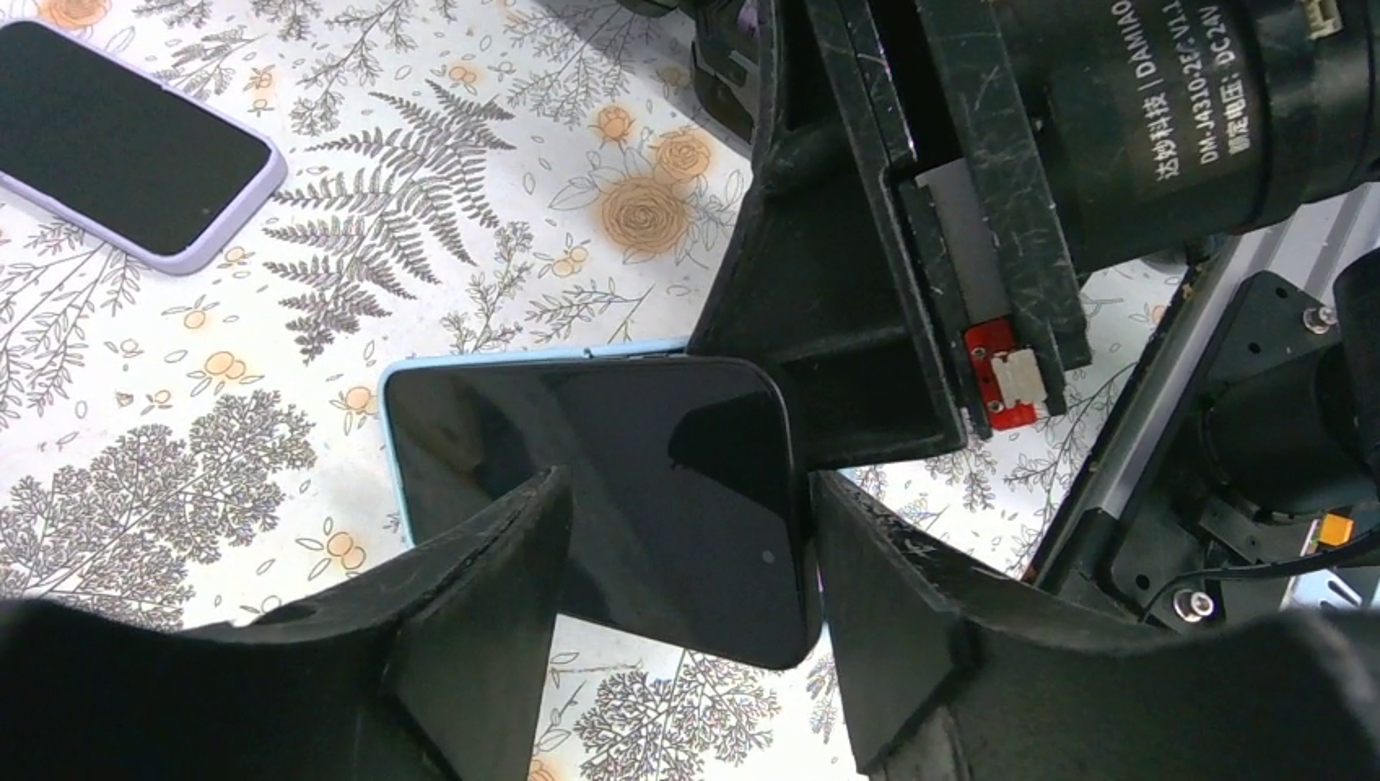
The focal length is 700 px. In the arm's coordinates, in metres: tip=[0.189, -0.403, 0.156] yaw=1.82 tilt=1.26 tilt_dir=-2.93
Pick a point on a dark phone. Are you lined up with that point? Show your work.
Dark phone: pixel (602, 440)
Where the gripper would land, going straight down: (678, 496)
Offset right in the image ≈ -0.018 m
Offset up in the image ≈ 0.016 m
Image right, in the arm's axes = (cos(yaw), sin(yaw)) = (cos(1.82), sin(1.82)) = (-0.247, 0.969)
Image up, in the arm's axes = (-sin(yaw), cos(yaw)) = (-0.969, -0.247)
Move = offset right · image right + offset up · image up = -0.018 · (-0.247, 0.969) + 0.016 · (-0.969, -0.247) = (-0.011, -0.021) m
New position = tip + move = (0.189, -0.403) + (-0.011, -0.021) = (0.178, -0.424) m
Distance to move = √((-0.011)² + (-0.021)²) = 0.024 m
Lined up (within 0.02 m)? 0.024 ≥ 0.02, so no
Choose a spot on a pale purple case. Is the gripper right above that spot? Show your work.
Pale purple case: pixel (132, 147)
Where the gripper would land, going straight down: (678, 496)
Offset right in the image ≈ -0.234 m
Offset up in the image ≈ 0.180 m
Image right, in the arm's axes = (cos(yaw), sin(yaw)) = (cos(1.82), sin(1.82)) = (-0.247, 0.969)
Image up, in the arm's axes = (-sin(yaw), cos(yaw)) = (-0.969, -0.247)
Move = offset right · image right + offset up · image up = -0.234 · (-0.247, 0.969) + 0.180 · (-0.969, -0.247) = (-0.117, -0.271) m
New position = tip + move = (0.189, -0.403) + (-0.117, -0.271) = (0.072, -0.674) m
Distance to move = √((-0.117)² + (-0.271)²) = 0.295 m
Lined up (within 0.02 m)? 0.295 ≥ 0.02, so no
